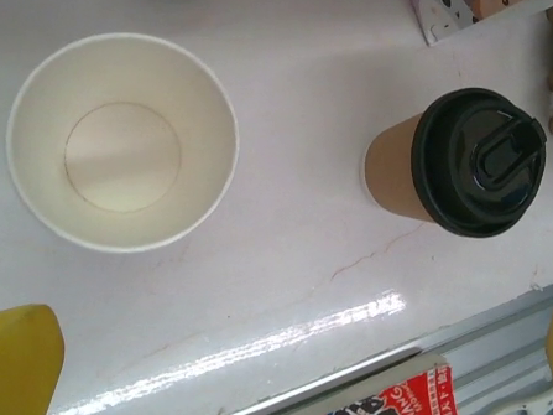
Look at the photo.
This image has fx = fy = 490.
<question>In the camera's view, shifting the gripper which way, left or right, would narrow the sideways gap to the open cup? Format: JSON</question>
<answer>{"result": "left"}</answer>
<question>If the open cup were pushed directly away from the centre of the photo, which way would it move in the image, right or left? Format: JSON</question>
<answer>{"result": "left"}</answer>
